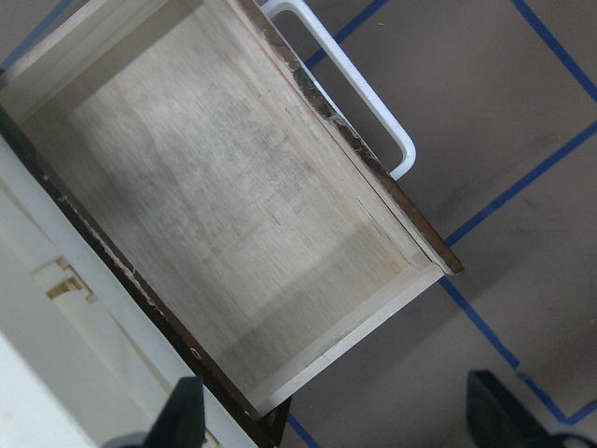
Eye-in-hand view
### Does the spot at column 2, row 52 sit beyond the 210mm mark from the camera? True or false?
true

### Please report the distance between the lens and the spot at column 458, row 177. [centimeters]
45.7cm

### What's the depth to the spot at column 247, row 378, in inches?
14.7in

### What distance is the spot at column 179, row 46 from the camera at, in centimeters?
36.0cm

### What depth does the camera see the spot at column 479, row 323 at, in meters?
0.468m

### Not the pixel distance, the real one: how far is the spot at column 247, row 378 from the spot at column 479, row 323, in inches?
10.2in

